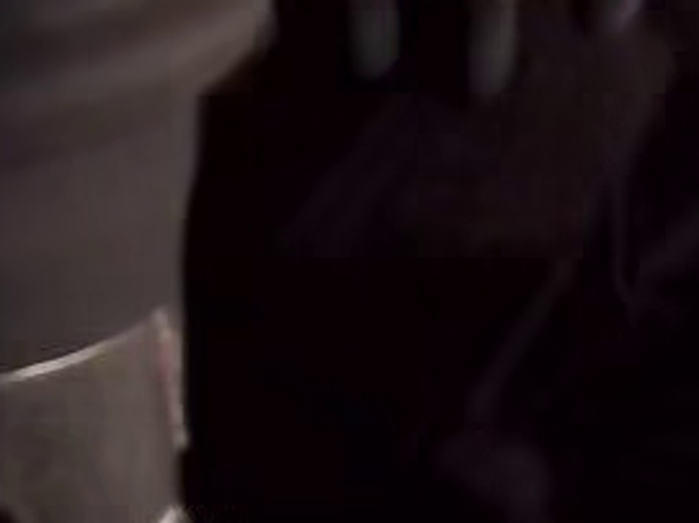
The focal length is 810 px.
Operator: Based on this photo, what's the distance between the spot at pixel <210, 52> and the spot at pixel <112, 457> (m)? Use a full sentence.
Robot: The vector from the spot at pixel <210, 52> to the spot at pixel <112, 457> has a length of 0.04 m.
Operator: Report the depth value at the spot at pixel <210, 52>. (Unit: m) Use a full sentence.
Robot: Along the camera's viewing axis, the spot at pixel <210, 52> is 0.06 m out.
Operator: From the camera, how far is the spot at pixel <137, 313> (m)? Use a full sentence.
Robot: In this image, the depth of the spot at pixel <137, 313> is roughly 0.07 m.
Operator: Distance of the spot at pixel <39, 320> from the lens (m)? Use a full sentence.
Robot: Along the camera's viewing axis, the spot at pixel <39, 320> is 0.07 m out.
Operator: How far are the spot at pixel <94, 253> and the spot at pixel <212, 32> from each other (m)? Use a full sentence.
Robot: Taking depth into account, the spot at pixel <94, 253> and the spot at pixel <212, 32> are 0.02 m apart.
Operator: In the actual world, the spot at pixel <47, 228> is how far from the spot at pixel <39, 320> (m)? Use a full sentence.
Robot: Taking depth into account, the spot at pixel <47, 228> and the spot at pixel <39, 320> are 0.01 m apart.
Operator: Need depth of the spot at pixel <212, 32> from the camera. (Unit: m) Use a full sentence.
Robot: Seen from the camera, the spot at pixel <212, 32> lies at a depth of 0.06 m.
